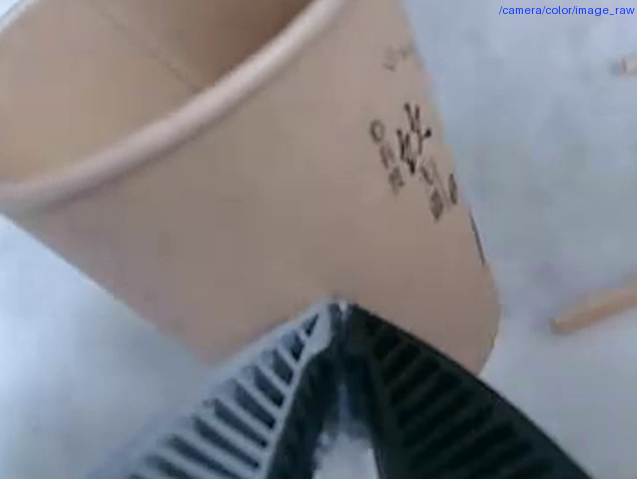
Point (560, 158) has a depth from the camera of 6.5 in.
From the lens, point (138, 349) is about 7.1 in away.
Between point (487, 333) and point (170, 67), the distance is 3.1 in.
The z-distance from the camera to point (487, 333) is 6.1 in.
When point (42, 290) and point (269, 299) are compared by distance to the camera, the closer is point (269, 299).
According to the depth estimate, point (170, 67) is 6.0 in from the camera.
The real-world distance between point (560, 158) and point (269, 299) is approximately 3.1 in.
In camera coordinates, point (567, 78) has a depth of 6.6 in.
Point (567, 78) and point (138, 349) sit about 4.2 in from each other.
